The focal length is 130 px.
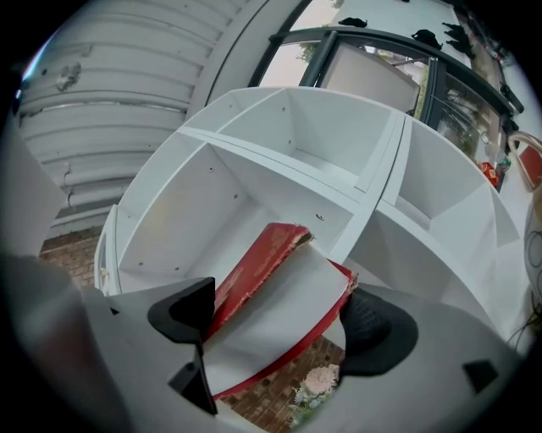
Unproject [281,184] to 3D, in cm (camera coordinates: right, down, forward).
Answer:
(1.3, -4.9, 19.0)

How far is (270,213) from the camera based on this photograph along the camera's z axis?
0.43m

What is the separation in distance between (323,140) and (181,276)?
28.39 inches

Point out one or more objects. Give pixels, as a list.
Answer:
- book (253, 271)

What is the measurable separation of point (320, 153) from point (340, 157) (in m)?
0.08

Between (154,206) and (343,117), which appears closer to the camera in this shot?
(154,206)

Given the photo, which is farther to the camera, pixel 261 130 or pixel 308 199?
pixel 261 130

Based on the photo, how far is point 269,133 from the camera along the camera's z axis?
0.37m

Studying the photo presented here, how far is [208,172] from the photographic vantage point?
0.30 meters

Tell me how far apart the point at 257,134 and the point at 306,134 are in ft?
0.66

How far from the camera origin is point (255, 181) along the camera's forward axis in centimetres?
26.7

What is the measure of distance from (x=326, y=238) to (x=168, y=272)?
1.618 ft

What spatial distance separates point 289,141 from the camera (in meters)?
0.47

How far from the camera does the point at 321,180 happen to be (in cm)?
14.5

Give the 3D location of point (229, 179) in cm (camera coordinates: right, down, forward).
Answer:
(-12.8, -11.0, 36.2)

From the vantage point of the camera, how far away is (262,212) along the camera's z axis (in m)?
0.44

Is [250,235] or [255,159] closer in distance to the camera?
[255,159]

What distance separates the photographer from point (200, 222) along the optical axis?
36.0 centimetres
